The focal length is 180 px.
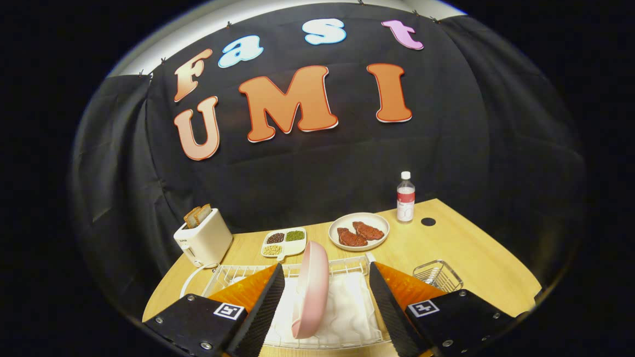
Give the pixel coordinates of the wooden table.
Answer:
(478, 257)

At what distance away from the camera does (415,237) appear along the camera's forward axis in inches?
17.64

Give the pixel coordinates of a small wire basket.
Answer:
(437, 275)

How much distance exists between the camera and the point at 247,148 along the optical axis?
64.9 centimetres

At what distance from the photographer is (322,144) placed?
2.088 ft

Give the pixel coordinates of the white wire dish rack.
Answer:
[346, 338]

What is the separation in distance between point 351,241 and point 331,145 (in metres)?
0.383

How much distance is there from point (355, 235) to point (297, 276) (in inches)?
9.07

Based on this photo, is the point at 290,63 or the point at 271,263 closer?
the point at 271,263

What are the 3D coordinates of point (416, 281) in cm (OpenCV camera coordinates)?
(6.7, 7.9, 8.9)

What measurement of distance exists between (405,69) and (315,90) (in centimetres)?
39.1

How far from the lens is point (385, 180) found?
66.5cm

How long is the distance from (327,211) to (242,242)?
1.183 ft

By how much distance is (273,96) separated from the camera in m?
0.582

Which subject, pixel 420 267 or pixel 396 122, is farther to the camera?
pixel 396 122

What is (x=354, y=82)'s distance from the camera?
563 mm

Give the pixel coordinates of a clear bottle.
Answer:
[406,197]

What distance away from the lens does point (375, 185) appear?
67.1 cm

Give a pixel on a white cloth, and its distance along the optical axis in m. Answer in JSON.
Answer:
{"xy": [352, 311], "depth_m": 0.251}

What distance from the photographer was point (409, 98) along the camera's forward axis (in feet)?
1.865

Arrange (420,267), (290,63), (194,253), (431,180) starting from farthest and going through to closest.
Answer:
(431,180) > (290,63) > (194,253) > (420,267)

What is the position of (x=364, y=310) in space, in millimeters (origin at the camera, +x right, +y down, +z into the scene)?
(90, 293, 247)
